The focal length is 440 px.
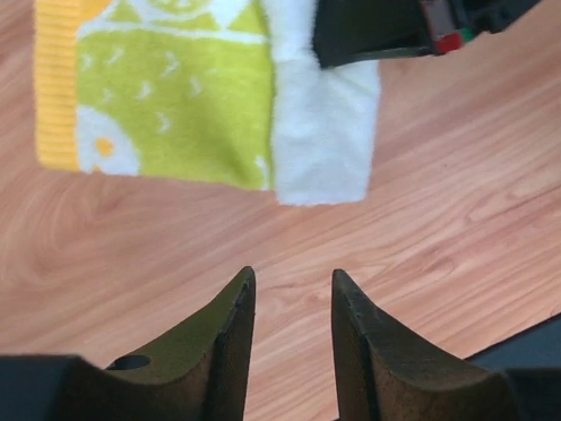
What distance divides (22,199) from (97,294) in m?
0.063

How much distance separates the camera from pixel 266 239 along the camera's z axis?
23.4 cm

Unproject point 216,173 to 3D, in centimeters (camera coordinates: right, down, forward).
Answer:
(-3.1, -1.8, 21.9)

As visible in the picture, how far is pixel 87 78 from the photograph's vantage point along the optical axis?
0.697 feet

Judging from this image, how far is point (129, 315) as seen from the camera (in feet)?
0.808

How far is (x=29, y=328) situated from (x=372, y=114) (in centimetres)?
22.1

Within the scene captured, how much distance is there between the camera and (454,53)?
0.692 feet

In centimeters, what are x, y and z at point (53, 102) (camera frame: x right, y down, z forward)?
(-10.9, -5.2, 21.7)

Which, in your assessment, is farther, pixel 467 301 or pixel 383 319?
pixel 467 301

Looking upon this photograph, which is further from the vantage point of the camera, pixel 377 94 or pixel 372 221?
pixel 372 221

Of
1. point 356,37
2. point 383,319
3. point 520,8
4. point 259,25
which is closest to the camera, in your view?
point 383,319

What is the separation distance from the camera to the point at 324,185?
0.211m

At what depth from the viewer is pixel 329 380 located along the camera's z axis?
25.0 cm

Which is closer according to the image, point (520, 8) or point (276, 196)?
point (520, 8)

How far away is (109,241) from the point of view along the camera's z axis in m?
0.238

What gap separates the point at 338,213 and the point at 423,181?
46 millimetres

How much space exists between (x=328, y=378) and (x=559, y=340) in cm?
13.1

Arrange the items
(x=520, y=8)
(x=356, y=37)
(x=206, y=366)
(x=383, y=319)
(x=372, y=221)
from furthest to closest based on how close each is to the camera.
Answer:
(x=372, y=221) → (x=356, y=37) → (x=520, y=8) → (x=383, y=319) → (x=206, y=366)

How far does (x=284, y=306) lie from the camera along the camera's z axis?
241 millimetres

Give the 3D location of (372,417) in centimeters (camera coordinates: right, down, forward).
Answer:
(1.5, 3.3, 7.0)

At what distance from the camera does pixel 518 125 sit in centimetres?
21.6

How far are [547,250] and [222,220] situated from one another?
174 millimetres

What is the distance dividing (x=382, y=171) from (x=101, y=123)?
14.0cm
